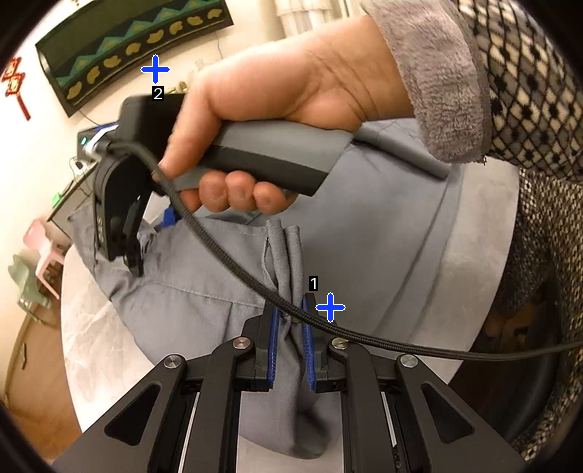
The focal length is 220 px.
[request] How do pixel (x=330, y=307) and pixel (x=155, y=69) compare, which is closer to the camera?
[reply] Pixel (x=330, y=307).
